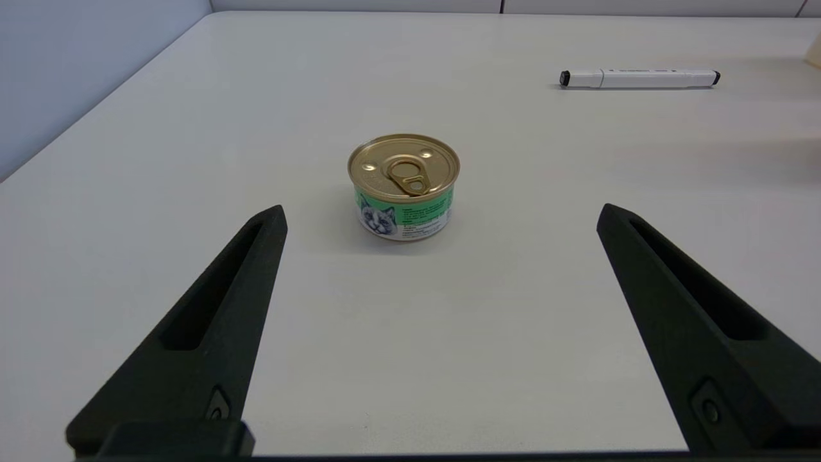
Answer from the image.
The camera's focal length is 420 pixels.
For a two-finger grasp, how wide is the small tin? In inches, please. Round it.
2 inches
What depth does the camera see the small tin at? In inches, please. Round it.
10 inches
